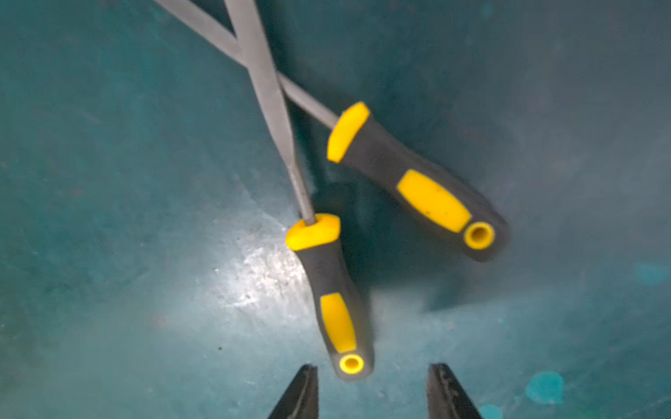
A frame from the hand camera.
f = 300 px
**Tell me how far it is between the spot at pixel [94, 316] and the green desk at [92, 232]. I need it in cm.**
approx 3.6 centimetres

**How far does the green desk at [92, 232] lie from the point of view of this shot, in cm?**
Its depth is about 11.5 centimetres.

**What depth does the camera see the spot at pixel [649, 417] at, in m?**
About 0.123 metres.

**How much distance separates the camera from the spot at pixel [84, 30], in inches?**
Approximately 3.7 inches.

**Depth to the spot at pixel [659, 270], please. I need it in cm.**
The camera is 10.2 centimetres from the spot at pixel [659, 270].

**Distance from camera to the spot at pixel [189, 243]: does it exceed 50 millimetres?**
Yep

